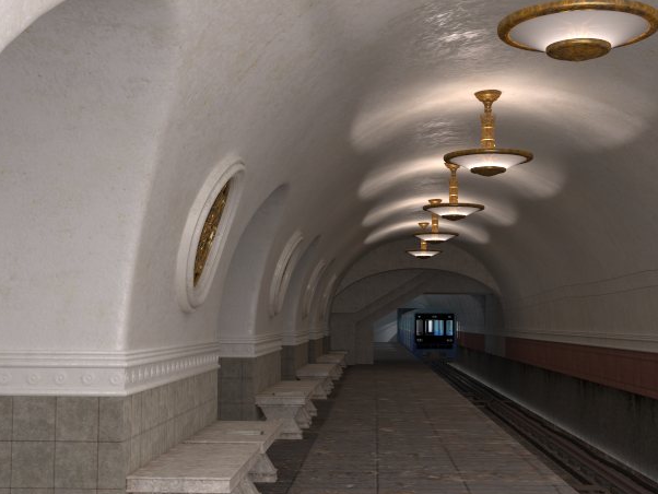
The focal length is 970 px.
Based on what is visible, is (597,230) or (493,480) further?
(597,230)

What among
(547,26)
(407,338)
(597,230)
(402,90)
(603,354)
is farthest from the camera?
(407,338)

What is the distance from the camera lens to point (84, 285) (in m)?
5.62

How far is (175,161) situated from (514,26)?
7.35 ft

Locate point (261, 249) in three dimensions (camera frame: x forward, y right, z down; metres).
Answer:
(11.41, -0.79, 0.03)

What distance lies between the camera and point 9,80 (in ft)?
16.6

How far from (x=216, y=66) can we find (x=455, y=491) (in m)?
4.29

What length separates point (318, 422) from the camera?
532 inches

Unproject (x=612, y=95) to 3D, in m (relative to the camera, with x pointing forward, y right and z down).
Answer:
(10.08, 2.96, -1.58)

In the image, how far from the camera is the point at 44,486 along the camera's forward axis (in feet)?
18.2

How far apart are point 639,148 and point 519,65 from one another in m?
2.26

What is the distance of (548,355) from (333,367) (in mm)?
6102

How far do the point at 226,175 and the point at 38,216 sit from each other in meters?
1.69

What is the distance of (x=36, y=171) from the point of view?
547 centimetres

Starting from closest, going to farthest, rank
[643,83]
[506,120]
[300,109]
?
[300,109], [643,83], [506,120]

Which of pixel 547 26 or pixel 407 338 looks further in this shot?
pixel 407 338

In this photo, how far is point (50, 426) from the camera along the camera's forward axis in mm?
5572

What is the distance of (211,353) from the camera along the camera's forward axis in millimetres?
8535

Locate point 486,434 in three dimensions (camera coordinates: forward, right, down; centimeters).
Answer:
(1213, 199, 236)

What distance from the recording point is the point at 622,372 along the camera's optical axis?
16122 mm

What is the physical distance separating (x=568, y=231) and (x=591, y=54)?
37.9 feet

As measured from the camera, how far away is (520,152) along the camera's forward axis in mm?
10543

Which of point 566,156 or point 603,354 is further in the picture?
point 603,354
